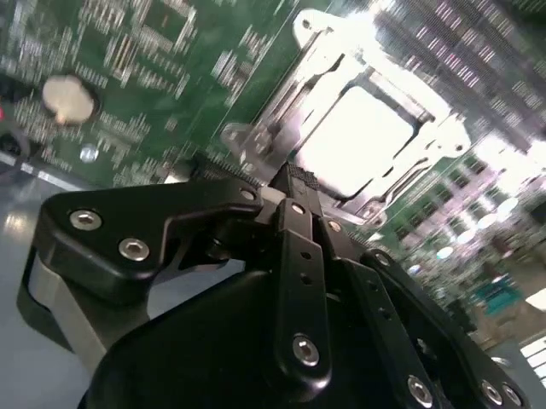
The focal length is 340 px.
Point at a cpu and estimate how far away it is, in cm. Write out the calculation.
Location: (354, 141)
Edge pixels: (322, 184), (386, 106)
Size in the image = √((386 - 322)² + (184 - 106)²) = 101 px
Physical size ≈ 4.7 cm
Depth = focal length · physical size / size in the image = 340 · 4.7 / 101 = 15.8 cm
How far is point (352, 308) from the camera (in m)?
0.089
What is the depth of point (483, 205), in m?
0.187
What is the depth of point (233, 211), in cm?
10.6
